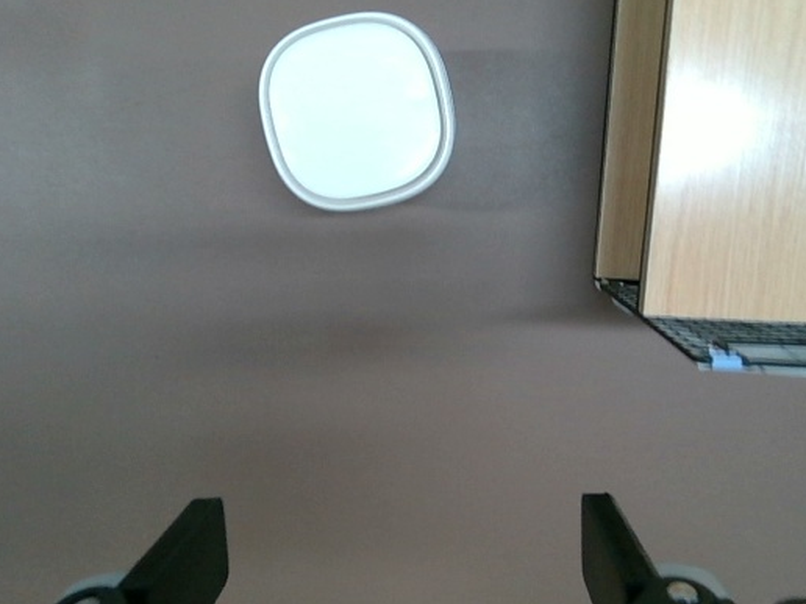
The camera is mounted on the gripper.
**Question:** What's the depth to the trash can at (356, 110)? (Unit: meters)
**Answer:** 0.410 m

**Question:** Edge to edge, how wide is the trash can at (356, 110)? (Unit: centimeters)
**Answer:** 13.0 cm

